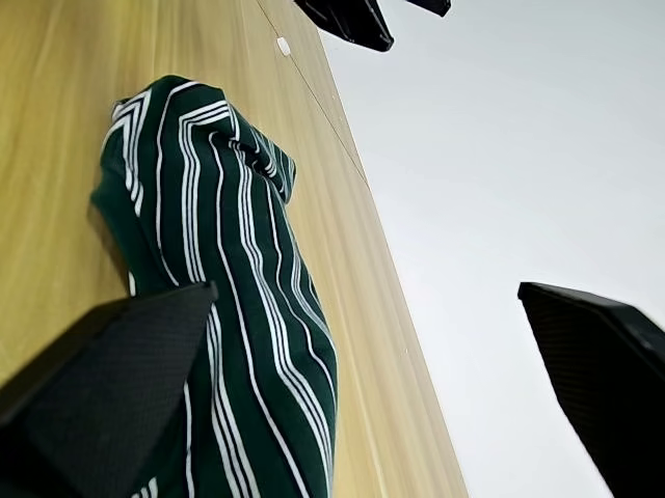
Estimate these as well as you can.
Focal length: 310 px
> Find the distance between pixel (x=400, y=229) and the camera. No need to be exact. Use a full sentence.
From the viewpoint of this photo, pixel (x=400, y=229) is 777 mm away.
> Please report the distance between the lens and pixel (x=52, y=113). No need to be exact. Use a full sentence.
The camera is separated from pixel (x=52, y=113) by 157 mm.
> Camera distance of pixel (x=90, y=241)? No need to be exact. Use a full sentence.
Pixel (x=90, y=241) sits 153 mm from the camera.
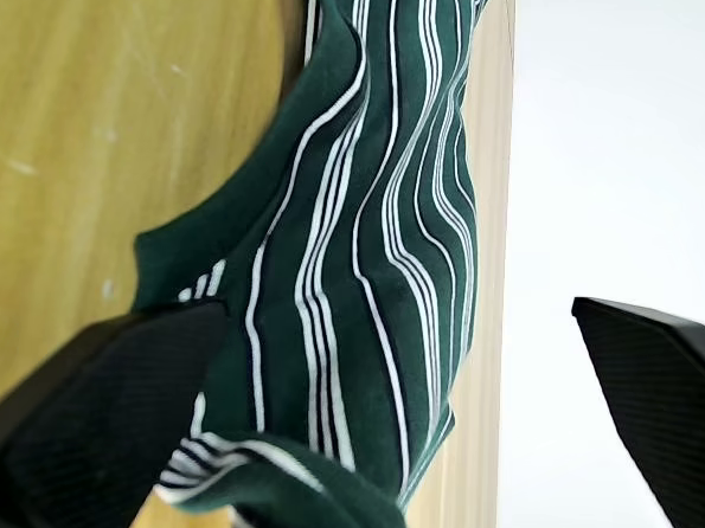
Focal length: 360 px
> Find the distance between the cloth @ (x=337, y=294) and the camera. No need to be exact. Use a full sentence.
From the viewpoint of this photo, the cloth @ (x=337, y=294) is 144 mm away.
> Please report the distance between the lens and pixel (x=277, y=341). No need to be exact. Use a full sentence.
The camera is separated from pixel (x=277, y=341) by 125 mm.
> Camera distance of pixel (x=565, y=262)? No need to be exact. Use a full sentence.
Pixel (x=565, y=262) sits 631 mm from the camera.
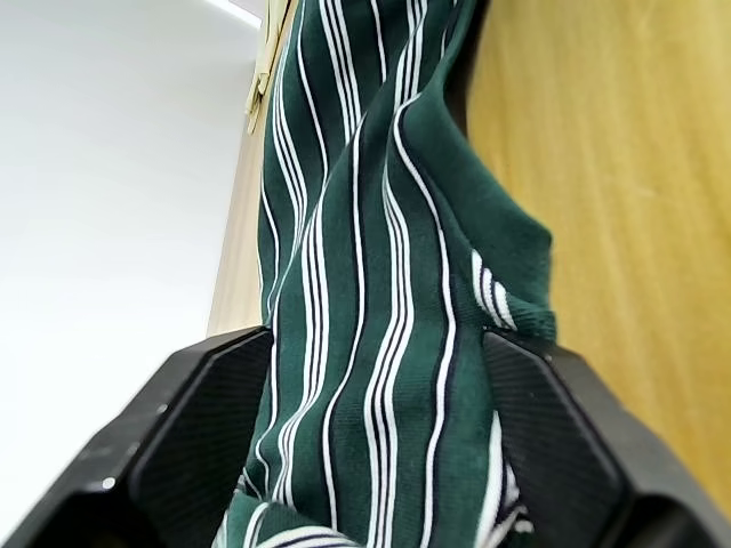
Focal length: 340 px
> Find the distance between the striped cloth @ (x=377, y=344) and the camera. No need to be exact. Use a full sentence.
From the viewpoint of this photo, the striped cloth @ (x=377, y=344) is 129 mm away.
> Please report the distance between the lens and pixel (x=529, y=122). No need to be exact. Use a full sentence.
The camera is separated from pixel (x=529, y=122) by 108 mm.
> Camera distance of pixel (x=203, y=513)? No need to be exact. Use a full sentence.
Pixel (x=203, y=513) sits 66 mm from the camera.
